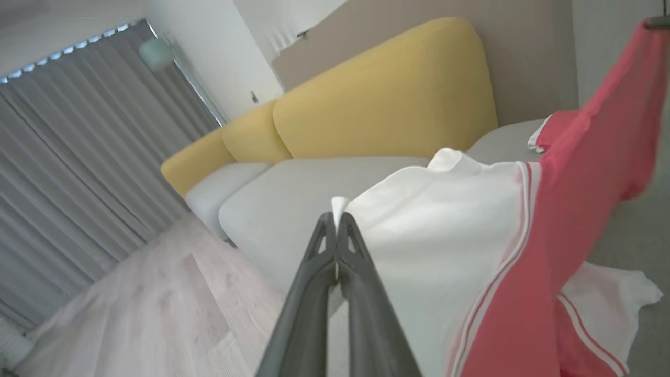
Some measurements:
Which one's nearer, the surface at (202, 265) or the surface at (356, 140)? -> The surface at (356, 140).
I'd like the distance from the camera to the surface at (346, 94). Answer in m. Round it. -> 1.0 m.
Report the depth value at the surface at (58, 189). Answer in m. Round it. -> 2.4 m.
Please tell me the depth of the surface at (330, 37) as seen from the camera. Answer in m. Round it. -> 1.2 m.
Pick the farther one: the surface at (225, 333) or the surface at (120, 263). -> The surface at (120, 263).
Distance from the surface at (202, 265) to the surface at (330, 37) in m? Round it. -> 1.6 m.
